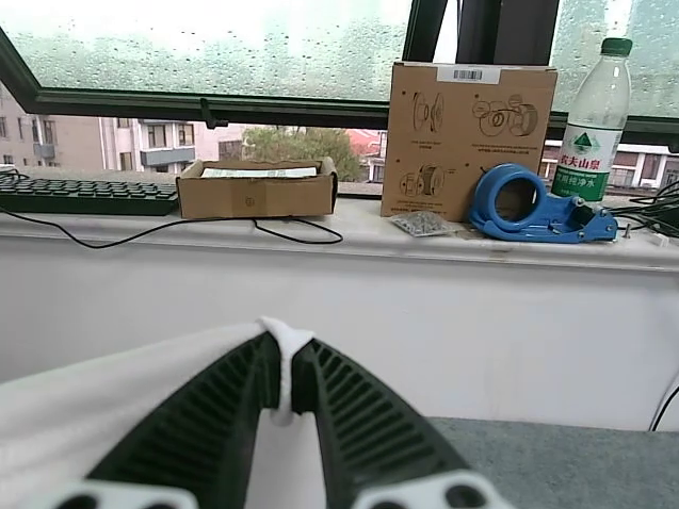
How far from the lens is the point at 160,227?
59.5 centimetres

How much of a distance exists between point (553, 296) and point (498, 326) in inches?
3.25

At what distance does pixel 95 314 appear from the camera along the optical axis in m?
0.66

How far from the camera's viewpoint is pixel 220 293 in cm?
64.2

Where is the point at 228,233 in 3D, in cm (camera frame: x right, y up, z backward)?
(-13.8, 2.6, -60.0)

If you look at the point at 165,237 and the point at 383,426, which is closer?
the point at 383,426

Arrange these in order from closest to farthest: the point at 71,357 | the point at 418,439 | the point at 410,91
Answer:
the point at 418,439, the point at 410,91, the point at 71,357

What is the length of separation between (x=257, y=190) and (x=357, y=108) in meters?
0.25

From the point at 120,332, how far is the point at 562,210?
0.61m

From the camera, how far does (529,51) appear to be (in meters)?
0.64

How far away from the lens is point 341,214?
2.233 feet

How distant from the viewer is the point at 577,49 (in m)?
0.70

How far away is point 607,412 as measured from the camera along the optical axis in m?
0.73

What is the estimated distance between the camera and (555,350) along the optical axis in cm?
69.0

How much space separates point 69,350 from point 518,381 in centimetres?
63.7

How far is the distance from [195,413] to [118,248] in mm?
585

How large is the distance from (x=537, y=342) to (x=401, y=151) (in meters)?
0.33

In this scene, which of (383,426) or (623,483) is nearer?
(383,426)

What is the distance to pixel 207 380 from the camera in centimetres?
10.5

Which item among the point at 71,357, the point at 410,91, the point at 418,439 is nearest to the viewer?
the point at 418,439

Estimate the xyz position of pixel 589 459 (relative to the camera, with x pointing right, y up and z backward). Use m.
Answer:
(0.348, -0.285, -0.682)

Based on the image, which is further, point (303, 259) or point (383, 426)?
point (303, 259)

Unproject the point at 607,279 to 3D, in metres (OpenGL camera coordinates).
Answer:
(0.355, -0.033, -0.651)
